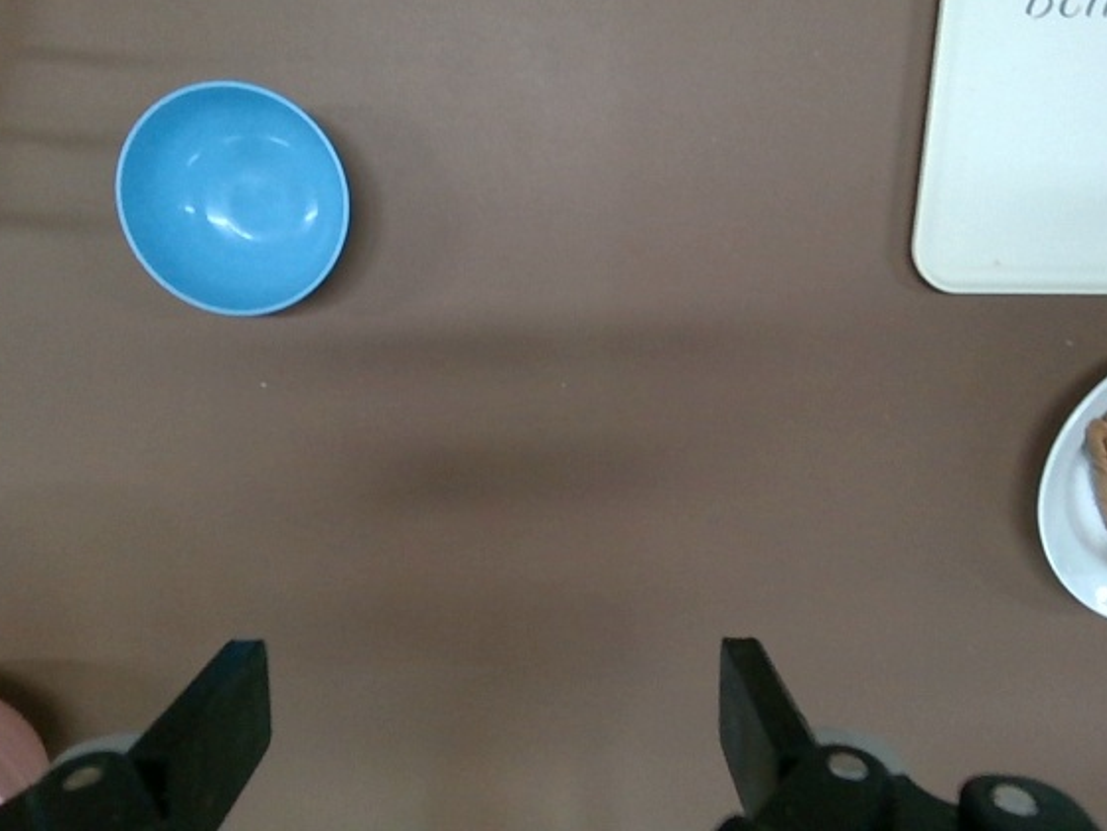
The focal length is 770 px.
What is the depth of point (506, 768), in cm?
60.2
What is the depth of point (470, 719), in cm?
59.0
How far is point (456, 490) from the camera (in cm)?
54.6
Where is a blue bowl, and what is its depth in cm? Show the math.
Location: (233, 198)
Opposite edges: (232, 81), (232, 314)
Span in pixels = 314 - 81 = 233 px
Real span ~ 13.6 cm
Depth = focal length * real span / span in pixels = 770 * 13.6 / 233 = 44.9 cm
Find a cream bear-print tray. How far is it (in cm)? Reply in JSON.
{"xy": [1044, 164], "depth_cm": 50.8}
